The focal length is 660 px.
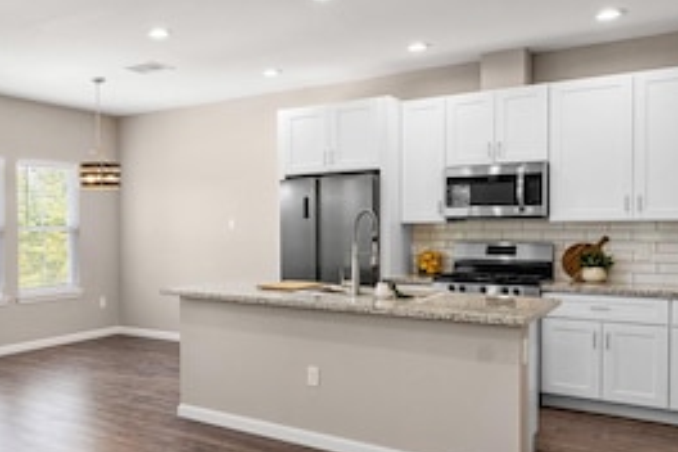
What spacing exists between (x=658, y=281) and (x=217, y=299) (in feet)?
11.3

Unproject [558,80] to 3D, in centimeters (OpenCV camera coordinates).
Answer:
(169, -119, 606)

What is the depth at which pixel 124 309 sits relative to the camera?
814 cm

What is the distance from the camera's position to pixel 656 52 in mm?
5806

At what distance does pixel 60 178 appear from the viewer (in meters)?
7.37

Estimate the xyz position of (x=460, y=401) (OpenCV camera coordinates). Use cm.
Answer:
(59, 95, 377)

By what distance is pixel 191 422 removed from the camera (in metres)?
4.47

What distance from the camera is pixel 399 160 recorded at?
20.5 ft

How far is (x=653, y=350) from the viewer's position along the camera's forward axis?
5161mm

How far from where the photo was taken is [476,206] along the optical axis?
5.93 m

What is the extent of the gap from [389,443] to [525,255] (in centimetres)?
267

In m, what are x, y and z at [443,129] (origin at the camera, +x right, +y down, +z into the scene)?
(0.80, -0.83, 6.07)

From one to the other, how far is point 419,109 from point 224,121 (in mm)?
2478

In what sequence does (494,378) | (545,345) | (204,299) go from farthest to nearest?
(545,345), (204,299), (494,378)

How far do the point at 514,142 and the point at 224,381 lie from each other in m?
3.07

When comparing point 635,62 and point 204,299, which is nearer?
point 204,299

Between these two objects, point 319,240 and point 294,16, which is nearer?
point 294,16

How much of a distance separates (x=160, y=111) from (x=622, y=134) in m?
4.93

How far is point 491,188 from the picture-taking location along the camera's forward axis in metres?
5.87

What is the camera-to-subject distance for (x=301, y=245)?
252 inches

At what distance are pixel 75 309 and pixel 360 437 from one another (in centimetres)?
478

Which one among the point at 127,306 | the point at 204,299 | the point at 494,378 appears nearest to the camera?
the point at 494,378

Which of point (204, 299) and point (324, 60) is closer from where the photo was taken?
point (204, 299)
